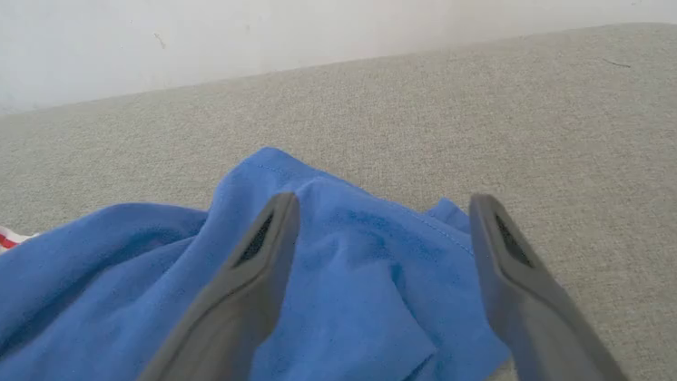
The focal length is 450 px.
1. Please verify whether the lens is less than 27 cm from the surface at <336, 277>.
yep
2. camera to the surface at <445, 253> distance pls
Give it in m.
about 0.204 m
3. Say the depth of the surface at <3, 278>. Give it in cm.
about 17.8 cm
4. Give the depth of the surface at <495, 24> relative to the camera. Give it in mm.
about 503 mm
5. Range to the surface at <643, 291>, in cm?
about 19.5 cm
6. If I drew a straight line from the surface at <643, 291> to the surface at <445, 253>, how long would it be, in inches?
about 3.6 in
